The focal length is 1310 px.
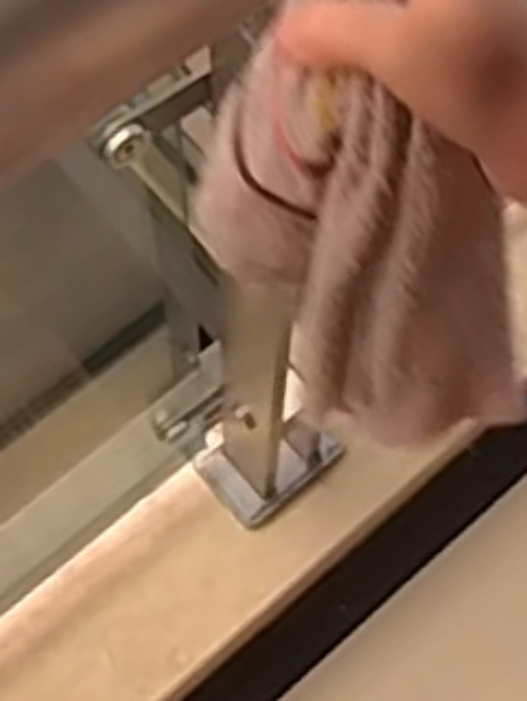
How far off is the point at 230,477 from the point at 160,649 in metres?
0.166

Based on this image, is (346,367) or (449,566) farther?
(449,566)

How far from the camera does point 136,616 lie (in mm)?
1203

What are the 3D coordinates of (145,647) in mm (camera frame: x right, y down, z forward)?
(-106, 267, 1200)

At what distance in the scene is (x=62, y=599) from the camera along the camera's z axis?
3.916 ft

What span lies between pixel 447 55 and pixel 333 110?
4.6cm

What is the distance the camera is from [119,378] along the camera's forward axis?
1289 millimetres

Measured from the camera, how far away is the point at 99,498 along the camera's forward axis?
1206 millimetres

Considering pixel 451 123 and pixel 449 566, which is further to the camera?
pixel 449 566

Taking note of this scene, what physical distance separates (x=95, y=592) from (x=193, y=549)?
0.097 m

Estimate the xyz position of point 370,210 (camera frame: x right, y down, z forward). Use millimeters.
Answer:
(35, -46, 430)

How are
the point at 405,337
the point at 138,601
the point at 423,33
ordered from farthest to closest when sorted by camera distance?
the point at 138,601 → the point at 405,337 → the point at 423,33

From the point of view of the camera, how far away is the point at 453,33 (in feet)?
1.275

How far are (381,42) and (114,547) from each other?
871 mm

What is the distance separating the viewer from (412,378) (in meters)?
0.465

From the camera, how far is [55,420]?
1.279m

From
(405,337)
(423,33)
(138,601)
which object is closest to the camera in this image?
(423,33)

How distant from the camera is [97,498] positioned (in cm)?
120.5

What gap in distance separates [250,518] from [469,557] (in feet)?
0.690

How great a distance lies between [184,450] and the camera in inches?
47.84

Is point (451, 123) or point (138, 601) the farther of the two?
point (138, 601)

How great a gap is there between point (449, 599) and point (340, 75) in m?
0.898

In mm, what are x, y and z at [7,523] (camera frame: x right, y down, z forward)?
(-226, 152, 1175)
